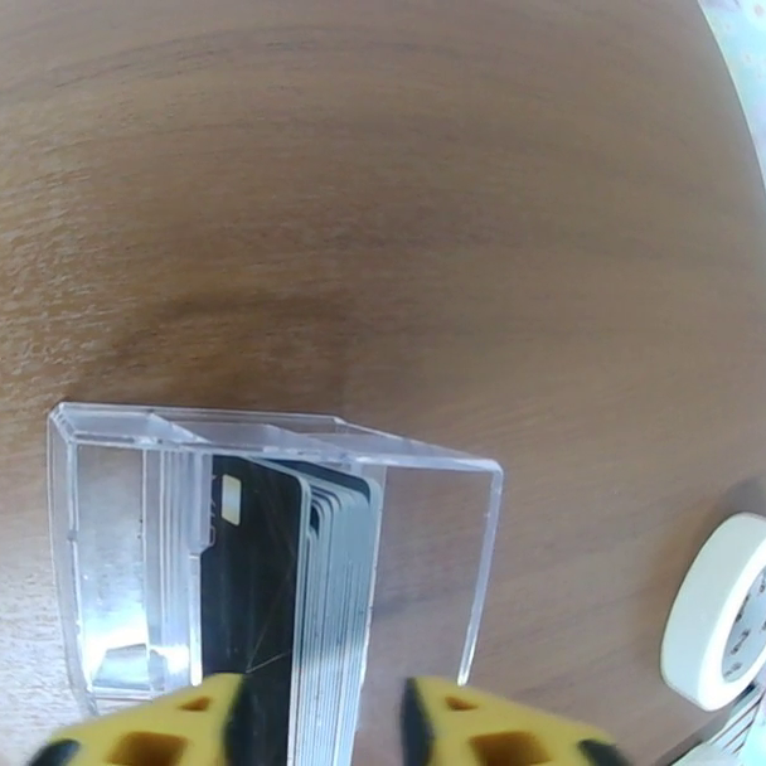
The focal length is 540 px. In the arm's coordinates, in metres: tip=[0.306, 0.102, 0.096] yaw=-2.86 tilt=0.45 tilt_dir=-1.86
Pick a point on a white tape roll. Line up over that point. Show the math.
White tape roll: pixel (737, 591)
Going straight down, the gripper lands at: (354, 683)
Gap right in the picture ≈ 0.224 m
Gap up in the picture ≈ -0.052 m (measured in the arm's xy plane; from this camera angle, the point appears above the landing spot)
Picture right, in the arm's axes = (cos(yaw), sin(yaw)) = (cos(-2.86), sin(-2.86)) = (-0.961, -0.278)
Picture up, in the arm's axes = (-sin(yaw), cos(yaw)) = (0.278, -0.961)
Move = gap right × picture right + gap up × picture up = 0.224 × (-0.961, -0.278) + (-0.052) × (0.278, -0.961) = (-0.230, -0.012) m
Target = tip + move = (0.306, 0.102) + (-0.230, -0.012) = (0.076, 0.090) m
Distance to move = √((-0.230)² + (-0.012)²) = 0.230 m
Lined up to begin with (within 0.02 m)? 0.230 ≥ 0.02, so no
